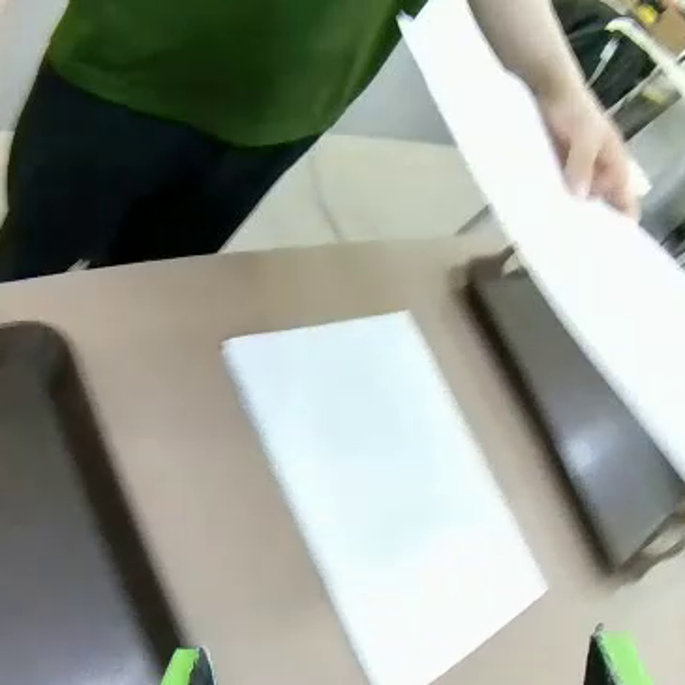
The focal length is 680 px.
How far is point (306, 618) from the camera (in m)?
0.46
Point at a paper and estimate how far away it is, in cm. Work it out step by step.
Pixel: (395, 500)
Edges: (311, 327), (467, 654)
Size in pixels = √((467 − 311)² + (654 − 327)²) = 362 px
Actual size ≈ 30.1 cm
Distance = focal length × actual size ÷ size in pixels = 680 × 30.1 ÷ 362 = 56.5 cm
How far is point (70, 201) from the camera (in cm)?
66.1
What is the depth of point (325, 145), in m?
2.23
